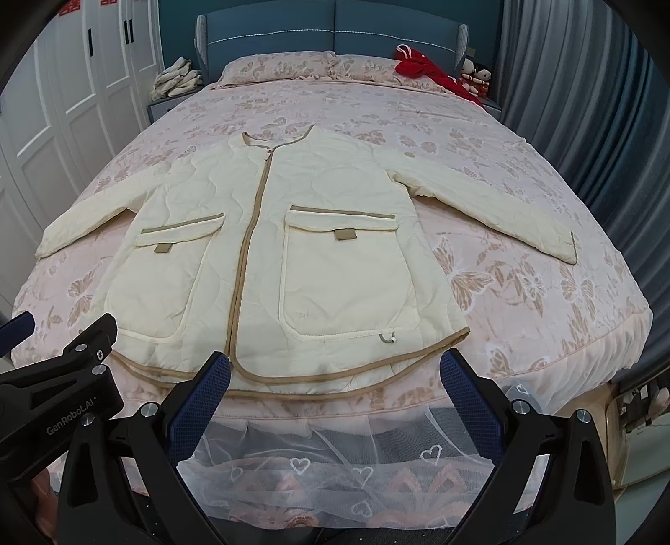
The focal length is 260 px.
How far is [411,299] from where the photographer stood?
11.65 inches

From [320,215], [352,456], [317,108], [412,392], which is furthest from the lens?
[317,108]

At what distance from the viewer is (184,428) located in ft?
0.214

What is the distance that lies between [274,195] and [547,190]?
2.639ft

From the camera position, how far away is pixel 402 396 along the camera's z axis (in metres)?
0.258

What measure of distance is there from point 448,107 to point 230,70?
4.079 feet

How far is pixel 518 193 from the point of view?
0.533m

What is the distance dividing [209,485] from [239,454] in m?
0.057

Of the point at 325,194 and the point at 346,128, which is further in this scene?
the point at 346,128

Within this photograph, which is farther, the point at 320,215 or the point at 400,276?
the point at 320,215

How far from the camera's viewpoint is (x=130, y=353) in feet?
0.765

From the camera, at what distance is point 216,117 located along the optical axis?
755 mm

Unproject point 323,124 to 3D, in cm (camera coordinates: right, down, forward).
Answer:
(-3.8, -46.8, 67.1)

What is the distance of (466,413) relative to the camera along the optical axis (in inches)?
3.17

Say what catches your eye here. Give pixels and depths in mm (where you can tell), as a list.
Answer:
- lace skirt [335, 470]
- red garment [423, 69]: 1111 mm

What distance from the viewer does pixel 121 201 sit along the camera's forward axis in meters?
0.383

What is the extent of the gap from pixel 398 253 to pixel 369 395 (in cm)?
18.3

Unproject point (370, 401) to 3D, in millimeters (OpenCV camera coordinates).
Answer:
(36, 127, 257)
